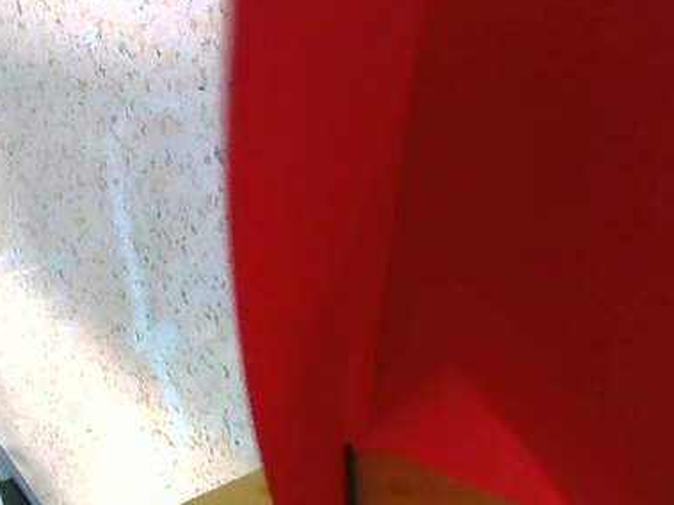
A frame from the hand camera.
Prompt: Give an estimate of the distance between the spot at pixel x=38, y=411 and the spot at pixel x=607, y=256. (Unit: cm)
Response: About 37.6 centimetres.

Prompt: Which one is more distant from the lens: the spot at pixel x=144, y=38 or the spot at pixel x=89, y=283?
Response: The spot at pixel x=89, y=283.

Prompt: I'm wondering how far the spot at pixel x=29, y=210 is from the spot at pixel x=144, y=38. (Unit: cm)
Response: About 15.5 centimetres.

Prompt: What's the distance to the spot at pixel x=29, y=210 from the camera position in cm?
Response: About 30.0 centimetres.

